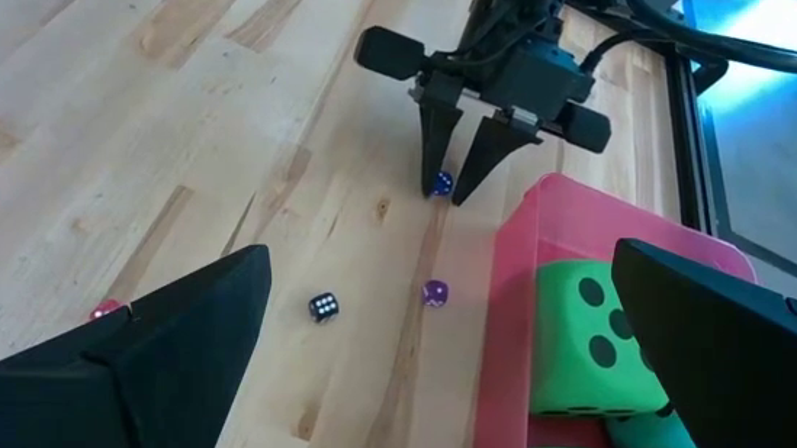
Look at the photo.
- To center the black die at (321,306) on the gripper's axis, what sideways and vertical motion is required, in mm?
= left 61 / down 105
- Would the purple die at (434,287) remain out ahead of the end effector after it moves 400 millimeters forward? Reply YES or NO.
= NO
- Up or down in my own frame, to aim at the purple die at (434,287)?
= down
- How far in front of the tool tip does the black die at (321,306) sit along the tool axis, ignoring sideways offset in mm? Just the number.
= 140
